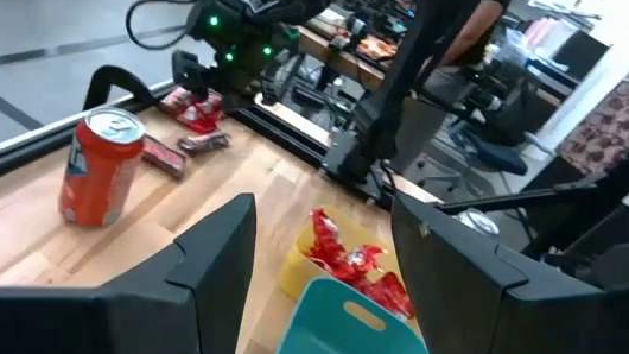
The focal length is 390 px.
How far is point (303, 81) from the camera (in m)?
3.07
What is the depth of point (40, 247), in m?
0.37
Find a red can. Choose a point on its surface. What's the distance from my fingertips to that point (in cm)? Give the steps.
Where the fingertips would meet: at (328, 214), depth ≈ 11.0 cm
Red can: at (107, 141), depth ≈ 35.7 cm
Ahead = object depth - fingertip depth = 35.7 - 11.0 = 24.7 cm
Right of the fingertips ≈ -18.3 cm
Down from the fingertips ≈ -2.4 cm
Distance = √(ahead² + right² + down²) = √(24.7² + (-18.3)² + (-2.4)²) = 30.8 cm
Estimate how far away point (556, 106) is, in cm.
364.7
